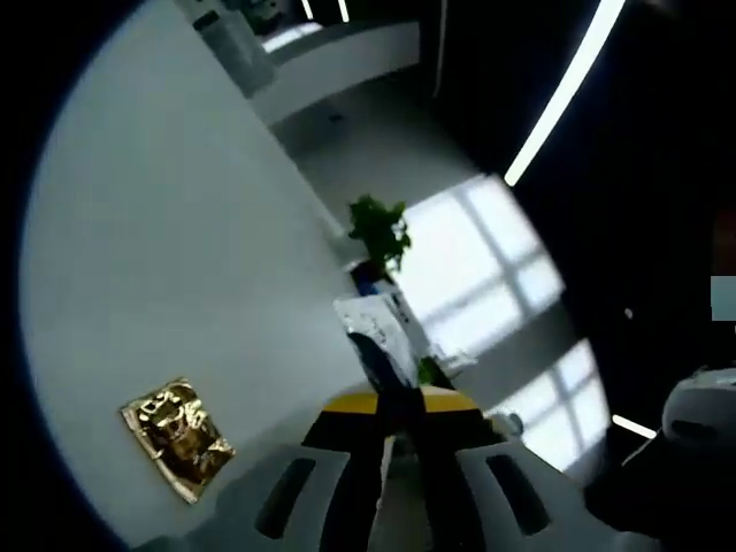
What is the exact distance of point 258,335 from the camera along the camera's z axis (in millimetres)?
229

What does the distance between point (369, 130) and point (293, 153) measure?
977 millimetres

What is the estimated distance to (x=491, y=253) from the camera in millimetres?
2373

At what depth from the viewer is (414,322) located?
2320mm

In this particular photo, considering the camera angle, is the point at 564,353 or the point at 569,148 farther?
the point at 564,353

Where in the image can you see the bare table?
[173, 230]

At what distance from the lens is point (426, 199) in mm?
2462

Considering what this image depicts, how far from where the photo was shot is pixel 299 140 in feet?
8.366

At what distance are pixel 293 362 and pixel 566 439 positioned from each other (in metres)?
3.181

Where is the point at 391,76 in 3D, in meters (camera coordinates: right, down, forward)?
(-0.008, -3.145, 2.725)

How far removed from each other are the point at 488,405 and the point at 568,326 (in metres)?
1.236

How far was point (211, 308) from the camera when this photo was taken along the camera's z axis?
17.4 centimetres

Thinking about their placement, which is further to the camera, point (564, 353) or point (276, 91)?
point (564, 353)

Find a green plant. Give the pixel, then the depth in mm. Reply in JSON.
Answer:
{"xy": [380, 228], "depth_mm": 1076}

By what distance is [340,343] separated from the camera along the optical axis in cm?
47.8

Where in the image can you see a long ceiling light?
(564, 92)

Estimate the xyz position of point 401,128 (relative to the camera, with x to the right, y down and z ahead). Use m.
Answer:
(0.122, -1.919, 2.585)

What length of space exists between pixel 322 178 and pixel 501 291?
2283 mm

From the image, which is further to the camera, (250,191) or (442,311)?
(442,311)

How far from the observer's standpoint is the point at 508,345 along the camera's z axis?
2191 millimetres
